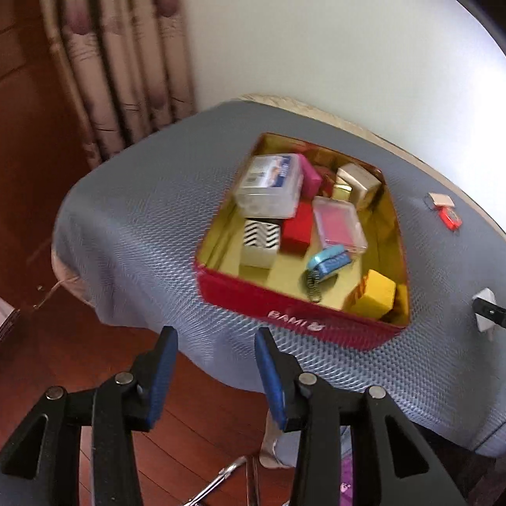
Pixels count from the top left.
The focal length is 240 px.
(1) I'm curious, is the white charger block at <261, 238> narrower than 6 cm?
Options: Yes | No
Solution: Yes
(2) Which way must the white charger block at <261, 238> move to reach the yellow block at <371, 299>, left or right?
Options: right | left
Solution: right
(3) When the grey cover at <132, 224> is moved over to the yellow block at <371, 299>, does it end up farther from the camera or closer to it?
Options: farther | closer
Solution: closer
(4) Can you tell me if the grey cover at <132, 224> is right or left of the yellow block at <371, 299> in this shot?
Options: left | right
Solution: left
